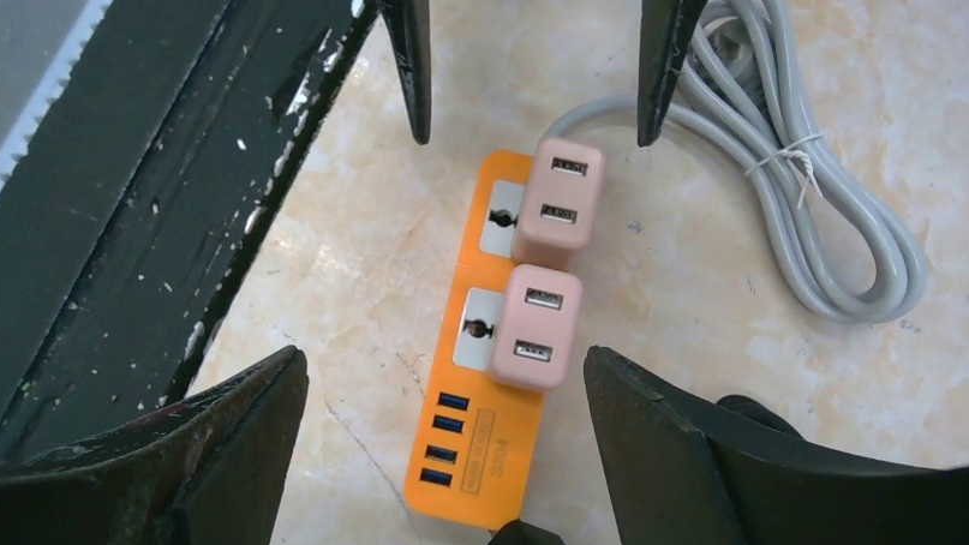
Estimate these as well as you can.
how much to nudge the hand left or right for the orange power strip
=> Best guess: 6mm to the right.
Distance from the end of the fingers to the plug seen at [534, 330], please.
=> 38mm.
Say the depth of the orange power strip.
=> 209mm.
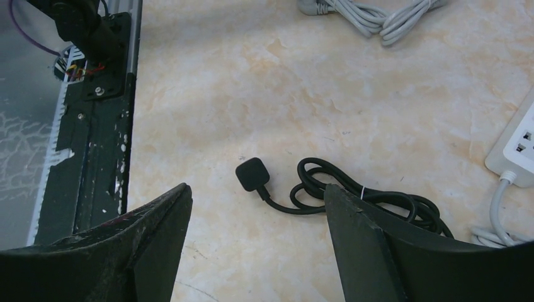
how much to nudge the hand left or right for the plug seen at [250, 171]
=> Best guess: 15mm to the left.
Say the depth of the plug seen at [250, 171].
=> 325mm.
